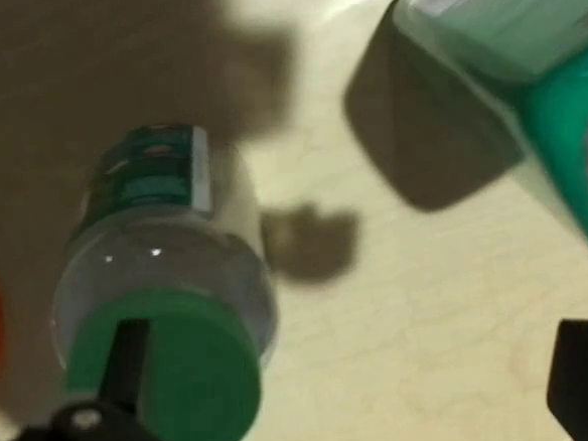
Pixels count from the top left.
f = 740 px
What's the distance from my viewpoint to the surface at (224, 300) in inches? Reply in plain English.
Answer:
Its depth is about 8.6 inches.
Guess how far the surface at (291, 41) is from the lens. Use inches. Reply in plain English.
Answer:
It's 13.3 inches away.
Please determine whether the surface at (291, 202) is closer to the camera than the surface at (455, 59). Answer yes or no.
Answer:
no
